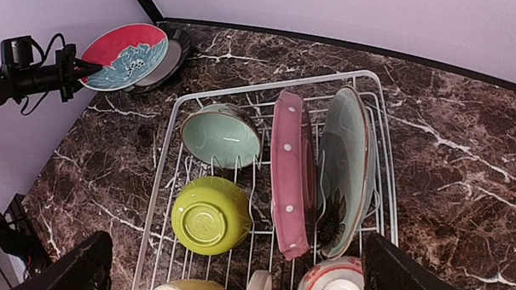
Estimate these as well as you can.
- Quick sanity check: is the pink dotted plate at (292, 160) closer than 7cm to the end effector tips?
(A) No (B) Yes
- (A)
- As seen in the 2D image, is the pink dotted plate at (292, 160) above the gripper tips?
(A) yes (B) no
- (A)
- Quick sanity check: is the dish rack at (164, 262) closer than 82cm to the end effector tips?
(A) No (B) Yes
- (B)
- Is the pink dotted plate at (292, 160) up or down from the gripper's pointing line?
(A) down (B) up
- (A)
